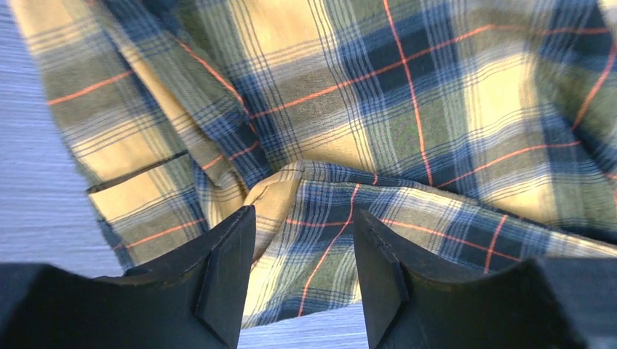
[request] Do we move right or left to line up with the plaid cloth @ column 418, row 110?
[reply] right
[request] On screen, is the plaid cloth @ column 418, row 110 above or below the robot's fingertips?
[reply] Above
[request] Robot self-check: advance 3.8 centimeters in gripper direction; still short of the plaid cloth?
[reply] Yes
